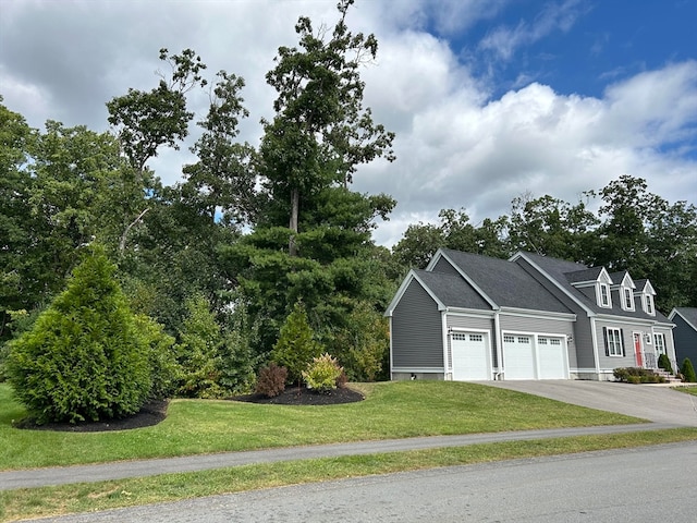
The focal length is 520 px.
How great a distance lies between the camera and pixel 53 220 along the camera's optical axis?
26.5m

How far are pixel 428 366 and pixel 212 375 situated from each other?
34.0ft

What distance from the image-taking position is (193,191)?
1178 inches

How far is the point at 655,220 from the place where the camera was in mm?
49312

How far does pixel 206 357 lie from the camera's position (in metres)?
17.2

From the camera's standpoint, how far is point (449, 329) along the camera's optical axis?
2325 centimetres

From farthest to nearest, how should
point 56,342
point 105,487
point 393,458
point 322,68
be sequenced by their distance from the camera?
point 322,68 → point 56,342 → point 393,458 → point 105,487

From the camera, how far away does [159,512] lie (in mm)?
5582

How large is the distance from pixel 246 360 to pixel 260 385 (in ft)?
4.97

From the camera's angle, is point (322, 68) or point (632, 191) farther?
point (632, 191)

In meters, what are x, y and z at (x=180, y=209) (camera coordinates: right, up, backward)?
(-9.73, 2.99, -30.20)

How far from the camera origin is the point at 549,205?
51625mm

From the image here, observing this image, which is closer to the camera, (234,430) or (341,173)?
(234,430)

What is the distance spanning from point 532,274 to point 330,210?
1450cm

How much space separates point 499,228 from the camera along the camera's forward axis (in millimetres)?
49625

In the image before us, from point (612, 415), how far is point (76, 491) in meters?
14.7

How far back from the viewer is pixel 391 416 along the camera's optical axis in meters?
13.9

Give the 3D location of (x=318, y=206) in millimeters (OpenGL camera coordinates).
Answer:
(-1420, 2608, -24766)

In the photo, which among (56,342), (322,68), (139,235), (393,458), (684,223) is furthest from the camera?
(684,223)

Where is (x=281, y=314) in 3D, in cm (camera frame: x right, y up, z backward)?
(-298, -235, -2320)

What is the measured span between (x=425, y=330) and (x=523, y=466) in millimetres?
15823

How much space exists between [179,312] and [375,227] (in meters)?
14.3
